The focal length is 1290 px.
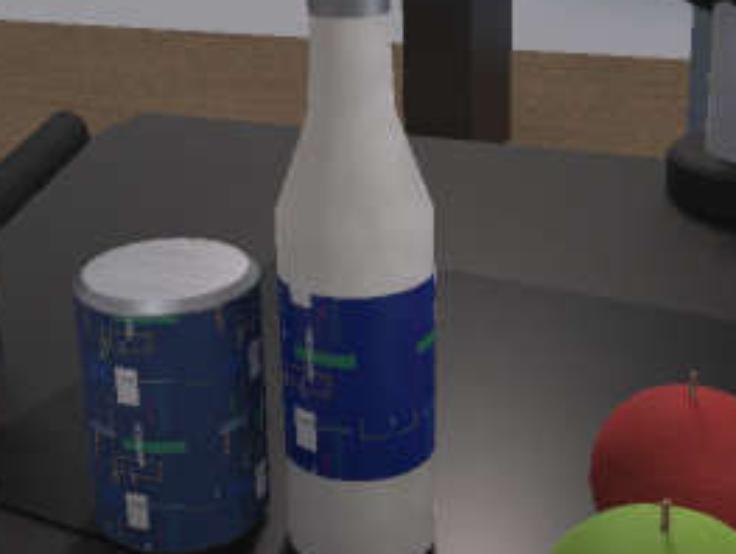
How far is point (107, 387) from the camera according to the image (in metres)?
0.50

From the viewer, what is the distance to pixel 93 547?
532mm

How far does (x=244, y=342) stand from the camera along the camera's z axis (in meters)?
0.50

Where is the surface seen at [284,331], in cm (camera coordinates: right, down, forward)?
(-3.2, 2.0, 49.2)

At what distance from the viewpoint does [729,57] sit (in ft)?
2.81

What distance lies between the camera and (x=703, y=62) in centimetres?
265.2

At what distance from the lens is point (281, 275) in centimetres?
48.4

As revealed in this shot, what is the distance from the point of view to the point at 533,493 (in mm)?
561

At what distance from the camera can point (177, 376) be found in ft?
1.60

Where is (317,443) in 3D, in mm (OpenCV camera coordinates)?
(-19, 62, 494)
